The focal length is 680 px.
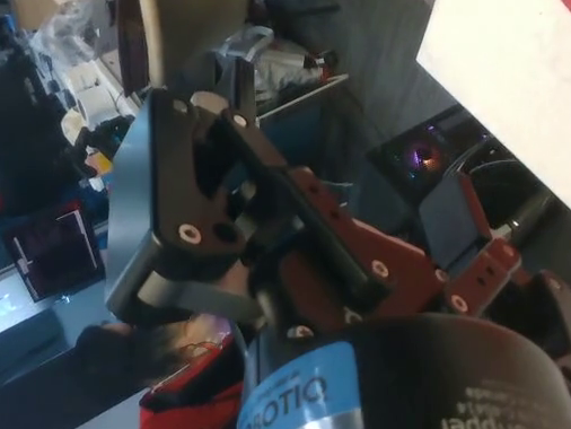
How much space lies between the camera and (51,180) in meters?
3.34

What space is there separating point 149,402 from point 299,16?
156.3 cm

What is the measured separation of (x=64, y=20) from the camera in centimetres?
194.6

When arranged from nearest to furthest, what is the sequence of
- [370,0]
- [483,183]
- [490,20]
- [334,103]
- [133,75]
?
[490,20], [483,183], [133,75], [370,0], [334,103]

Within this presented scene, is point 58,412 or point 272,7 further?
point 58,412

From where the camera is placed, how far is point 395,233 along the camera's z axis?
5.434ft

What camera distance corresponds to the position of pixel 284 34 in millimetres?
2746

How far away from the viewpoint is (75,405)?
541.1cm

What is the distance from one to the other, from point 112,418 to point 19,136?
2.90m

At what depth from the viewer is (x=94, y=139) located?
7.438 ft

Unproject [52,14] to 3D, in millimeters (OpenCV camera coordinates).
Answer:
(-679, -584, 2006)

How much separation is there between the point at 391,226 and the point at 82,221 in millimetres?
1814

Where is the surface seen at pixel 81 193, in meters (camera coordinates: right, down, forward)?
(-0.942, -0.097, 3.157)

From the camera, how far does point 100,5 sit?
1.91 metres

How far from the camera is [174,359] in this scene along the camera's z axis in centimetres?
289.9

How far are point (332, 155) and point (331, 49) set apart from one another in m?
0.50

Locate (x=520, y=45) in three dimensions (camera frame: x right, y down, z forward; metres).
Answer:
(0.234, -0.168, 0.701)

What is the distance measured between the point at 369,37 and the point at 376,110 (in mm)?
275

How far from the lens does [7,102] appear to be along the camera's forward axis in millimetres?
2968

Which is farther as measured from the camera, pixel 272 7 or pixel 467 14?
pixel 272 7

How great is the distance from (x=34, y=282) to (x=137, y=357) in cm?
69.3

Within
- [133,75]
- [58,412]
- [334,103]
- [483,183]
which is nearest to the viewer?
[483,183]

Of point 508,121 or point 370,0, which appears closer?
point 508,121
